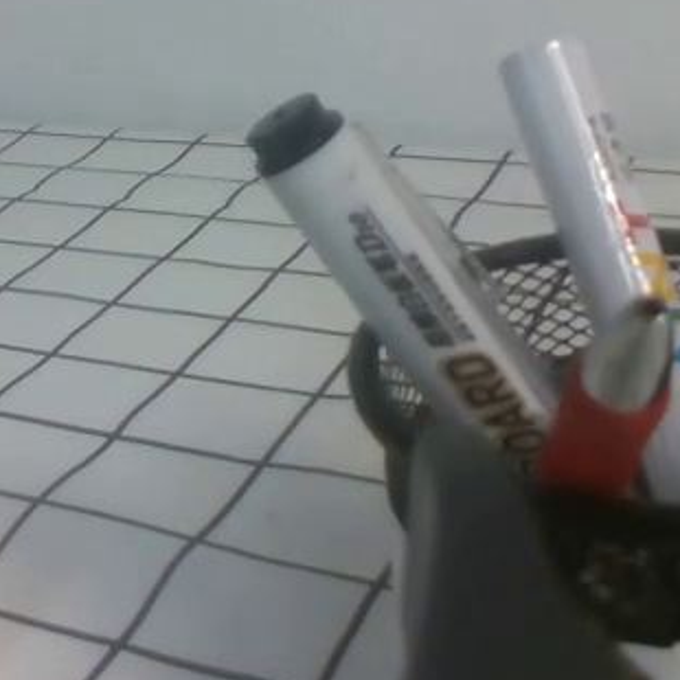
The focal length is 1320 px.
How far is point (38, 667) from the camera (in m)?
0.312
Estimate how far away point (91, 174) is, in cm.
62.7
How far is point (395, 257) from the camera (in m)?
0.205
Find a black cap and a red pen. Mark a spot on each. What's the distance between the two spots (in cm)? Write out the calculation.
Black cap: at (288, 134), depth ≈ 20.1 cm
Red pen: at (615, 398), depth ≈ 16.2 cm
Gap in the image plane ≈ 5.1 cm
Depth gap = 20.1 − 16.2 = 3.9 cm
Total distance = √(gap in the image plane² + depth gap²) = √(5.1² + 3.9²) = 6.4 cm
